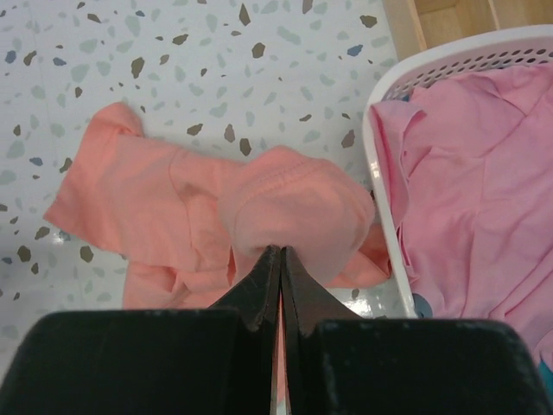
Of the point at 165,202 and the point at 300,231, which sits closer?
the point at 300,231

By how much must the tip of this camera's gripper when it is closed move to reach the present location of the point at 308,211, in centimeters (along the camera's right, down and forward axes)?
(1.3, -1.9, 1.3)

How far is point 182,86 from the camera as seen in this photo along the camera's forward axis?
15.22 inches

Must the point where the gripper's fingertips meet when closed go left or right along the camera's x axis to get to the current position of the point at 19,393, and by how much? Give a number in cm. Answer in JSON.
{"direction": "left", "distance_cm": 2.1}

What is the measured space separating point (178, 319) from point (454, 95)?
36.2cm

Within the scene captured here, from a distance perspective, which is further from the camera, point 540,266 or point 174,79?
point 174,79

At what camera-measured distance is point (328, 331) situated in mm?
33

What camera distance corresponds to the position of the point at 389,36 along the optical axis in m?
0.387

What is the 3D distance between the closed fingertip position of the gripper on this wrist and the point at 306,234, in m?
0.016

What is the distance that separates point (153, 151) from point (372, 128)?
0.694 ft

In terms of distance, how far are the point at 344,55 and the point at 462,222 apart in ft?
0.736

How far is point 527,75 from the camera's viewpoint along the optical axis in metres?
0.330

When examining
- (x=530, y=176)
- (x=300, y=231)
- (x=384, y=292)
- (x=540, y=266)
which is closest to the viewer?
(x=300, y=231)

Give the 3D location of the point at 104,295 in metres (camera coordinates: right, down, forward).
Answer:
(-0.200, 0.092, 0.376)

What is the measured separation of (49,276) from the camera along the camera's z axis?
1.239 ft

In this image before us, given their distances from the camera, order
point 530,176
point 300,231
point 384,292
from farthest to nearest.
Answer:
point 384,292
point 530,176
point 300,231

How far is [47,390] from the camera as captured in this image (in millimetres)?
29

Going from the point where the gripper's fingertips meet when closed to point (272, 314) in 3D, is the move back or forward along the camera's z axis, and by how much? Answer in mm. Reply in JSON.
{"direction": "back", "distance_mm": 70}

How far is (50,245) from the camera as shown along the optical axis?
379 mm

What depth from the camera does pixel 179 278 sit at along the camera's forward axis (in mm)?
333

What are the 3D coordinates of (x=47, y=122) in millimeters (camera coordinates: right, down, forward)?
(-271, -104, 386)

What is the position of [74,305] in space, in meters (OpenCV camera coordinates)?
(-0.233, 0.104, 0.376)

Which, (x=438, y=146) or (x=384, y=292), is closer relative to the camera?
(x=438, y=146)

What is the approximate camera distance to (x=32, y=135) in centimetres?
38.6

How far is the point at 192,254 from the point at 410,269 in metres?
0.199

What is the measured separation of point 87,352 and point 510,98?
1.374 feet

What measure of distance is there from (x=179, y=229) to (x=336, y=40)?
274 millimetres
